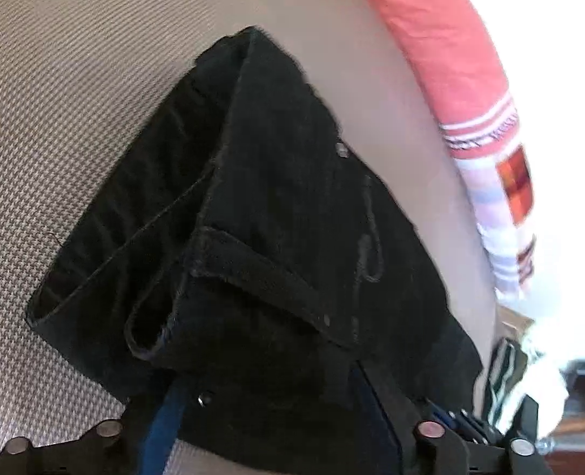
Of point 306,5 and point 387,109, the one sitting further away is point 387,109.
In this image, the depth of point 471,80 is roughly 0.43 meters.
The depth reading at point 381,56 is 0.38 meters.
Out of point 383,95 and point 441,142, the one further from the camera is point 441,142.
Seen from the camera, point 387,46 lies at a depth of 0.41 meters.
